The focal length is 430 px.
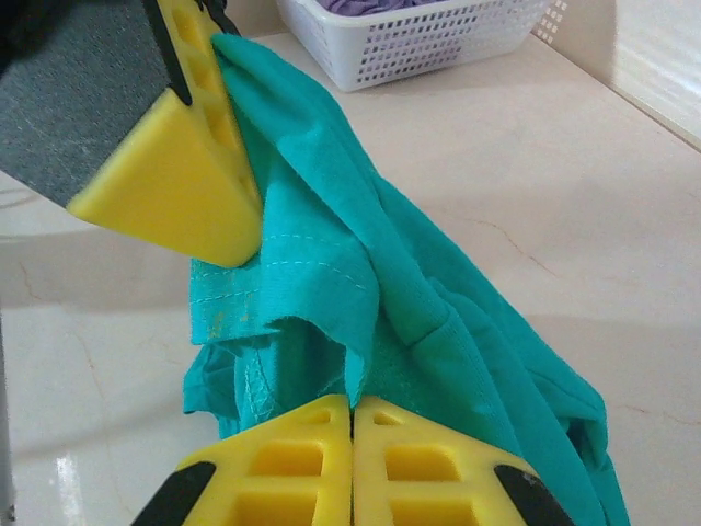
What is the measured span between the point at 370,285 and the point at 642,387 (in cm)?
32.7

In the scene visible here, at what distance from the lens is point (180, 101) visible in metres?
0.081

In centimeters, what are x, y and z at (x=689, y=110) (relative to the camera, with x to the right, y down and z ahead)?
(39.3, -17.6, 49.1)

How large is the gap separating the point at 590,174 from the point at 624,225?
70 mm

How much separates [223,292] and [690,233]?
47.6 centimetres

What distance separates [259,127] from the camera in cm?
10.0

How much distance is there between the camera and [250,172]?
102 mm

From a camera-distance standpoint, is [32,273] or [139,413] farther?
[32,273]

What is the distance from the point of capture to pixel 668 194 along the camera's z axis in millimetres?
443

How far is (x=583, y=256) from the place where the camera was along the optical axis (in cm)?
38.9

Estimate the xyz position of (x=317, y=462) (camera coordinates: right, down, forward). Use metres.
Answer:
(-0.005, 0.033, 0.071)

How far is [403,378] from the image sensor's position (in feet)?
0.358

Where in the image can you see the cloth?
(438,296)

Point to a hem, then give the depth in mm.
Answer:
(296, 269), 87 mm

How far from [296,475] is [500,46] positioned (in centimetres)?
61.4

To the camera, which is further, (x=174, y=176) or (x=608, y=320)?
(x=608, y=320)

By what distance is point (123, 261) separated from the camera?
35.7 cm

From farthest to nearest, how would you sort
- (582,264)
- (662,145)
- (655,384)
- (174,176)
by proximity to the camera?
(662,145)
(582,264)
(655,384)
(174,176)

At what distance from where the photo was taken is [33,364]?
0.303 metres
